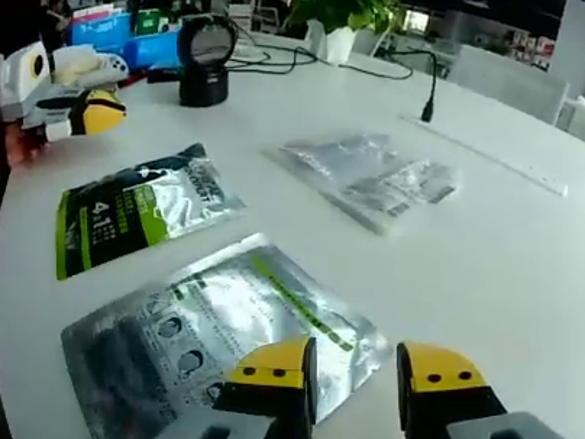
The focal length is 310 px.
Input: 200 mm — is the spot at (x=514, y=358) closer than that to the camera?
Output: Yep.
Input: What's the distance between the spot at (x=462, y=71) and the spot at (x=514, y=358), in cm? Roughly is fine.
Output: 111 cm.
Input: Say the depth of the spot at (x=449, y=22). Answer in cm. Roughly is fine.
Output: 406 cm.
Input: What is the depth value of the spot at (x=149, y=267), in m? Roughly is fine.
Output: 0.18 m.
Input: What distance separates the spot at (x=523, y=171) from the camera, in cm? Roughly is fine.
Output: 34 cm.
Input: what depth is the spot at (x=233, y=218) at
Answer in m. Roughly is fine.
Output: 0.23 m.
